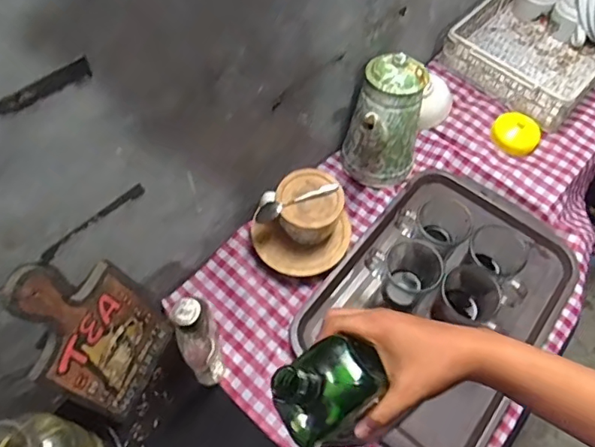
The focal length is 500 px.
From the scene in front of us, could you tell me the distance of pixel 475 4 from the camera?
94.1 cm

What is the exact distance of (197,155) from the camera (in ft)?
2.014

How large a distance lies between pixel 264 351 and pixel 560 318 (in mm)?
455

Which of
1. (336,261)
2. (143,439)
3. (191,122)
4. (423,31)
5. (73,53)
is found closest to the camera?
(73,53)

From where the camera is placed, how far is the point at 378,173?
0.858 metres

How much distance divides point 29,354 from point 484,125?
0.805 m

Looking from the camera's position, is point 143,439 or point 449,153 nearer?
point 143,439

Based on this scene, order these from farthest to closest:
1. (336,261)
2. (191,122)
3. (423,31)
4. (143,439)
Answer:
(423,31) → (336,261) → (143,439) → (191,122)

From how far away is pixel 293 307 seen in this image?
0.775 meters

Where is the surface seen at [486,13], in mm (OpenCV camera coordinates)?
(400, -444, 1038)

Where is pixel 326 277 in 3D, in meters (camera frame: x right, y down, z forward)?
(0.046, 0.085, 0.795)

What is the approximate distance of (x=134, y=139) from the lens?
0.507 m

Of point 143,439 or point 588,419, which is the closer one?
point 588,419

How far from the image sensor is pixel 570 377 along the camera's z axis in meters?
0.407

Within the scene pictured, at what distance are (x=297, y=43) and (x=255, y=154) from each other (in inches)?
6.86

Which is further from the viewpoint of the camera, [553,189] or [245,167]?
[553,189]

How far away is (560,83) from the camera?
3.097 feet

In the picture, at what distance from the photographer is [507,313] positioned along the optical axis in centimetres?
76.9

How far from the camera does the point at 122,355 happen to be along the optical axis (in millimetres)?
656

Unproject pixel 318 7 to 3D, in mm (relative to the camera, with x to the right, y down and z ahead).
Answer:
(26, -261, 599)

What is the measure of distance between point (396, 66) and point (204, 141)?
0.322 metres

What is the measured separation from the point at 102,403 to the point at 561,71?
3.224 feet

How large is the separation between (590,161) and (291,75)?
586 mm
